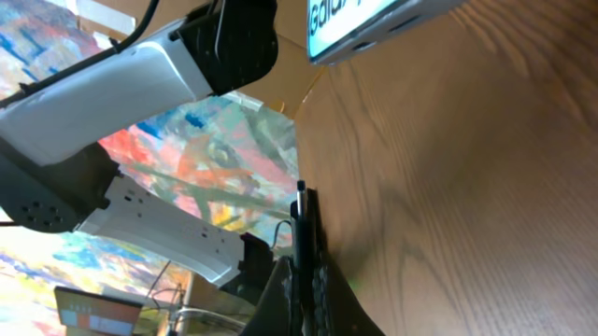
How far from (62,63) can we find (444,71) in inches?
36.62

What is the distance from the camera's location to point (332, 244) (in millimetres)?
518

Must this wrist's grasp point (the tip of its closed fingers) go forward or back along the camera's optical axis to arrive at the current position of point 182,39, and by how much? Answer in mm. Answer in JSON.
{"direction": "forward", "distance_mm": 117}

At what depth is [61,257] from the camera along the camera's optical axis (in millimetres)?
1422

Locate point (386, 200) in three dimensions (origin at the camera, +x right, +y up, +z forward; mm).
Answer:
(128, -48, 430)

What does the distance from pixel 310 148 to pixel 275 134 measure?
0.31 metres

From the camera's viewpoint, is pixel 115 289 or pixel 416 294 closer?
pixel 416 294

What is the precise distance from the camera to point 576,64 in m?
0.26

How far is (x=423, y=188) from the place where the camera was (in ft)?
1.23

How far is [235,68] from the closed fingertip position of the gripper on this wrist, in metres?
0.18

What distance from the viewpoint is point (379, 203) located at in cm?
44.0

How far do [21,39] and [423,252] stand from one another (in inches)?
40.43

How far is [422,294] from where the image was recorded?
328 millimetres

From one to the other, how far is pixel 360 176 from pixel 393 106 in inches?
4.94

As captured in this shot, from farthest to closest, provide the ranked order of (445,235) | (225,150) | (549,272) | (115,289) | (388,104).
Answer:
1. (115,289)
2. (225,150)
3. (388,104)
4. (445,235)
5. (549,272)

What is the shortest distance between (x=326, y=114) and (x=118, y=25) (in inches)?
21.95

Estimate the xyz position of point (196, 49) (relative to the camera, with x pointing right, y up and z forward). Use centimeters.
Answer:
(-7.1, 8.3, 21.5)

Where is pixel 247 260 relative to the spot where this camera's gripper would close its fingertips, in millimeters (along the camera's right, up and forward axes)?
(-70, -101, 340)

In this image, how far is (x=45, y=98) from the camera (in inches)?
9.12

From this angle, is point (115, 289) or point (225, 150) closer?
point (225, 150)

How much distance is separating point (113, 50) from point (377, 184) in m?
0.37

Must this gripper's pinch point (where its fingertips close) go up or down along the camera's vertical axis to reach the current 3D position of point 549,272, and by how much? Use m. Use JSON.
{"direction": "down", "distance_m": 0.047}

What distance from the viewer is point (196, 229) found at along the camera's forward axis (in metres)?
0.40

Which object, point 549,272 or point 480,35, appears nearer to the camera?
point 549,272

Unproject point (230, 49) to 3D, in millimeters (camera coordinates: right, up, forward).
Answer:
(-47, 84, 217)

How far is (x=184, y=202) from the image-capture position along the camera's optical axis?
1203 millimetres

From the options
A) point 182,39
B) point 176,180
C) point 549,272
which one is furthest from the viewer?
point 176,180
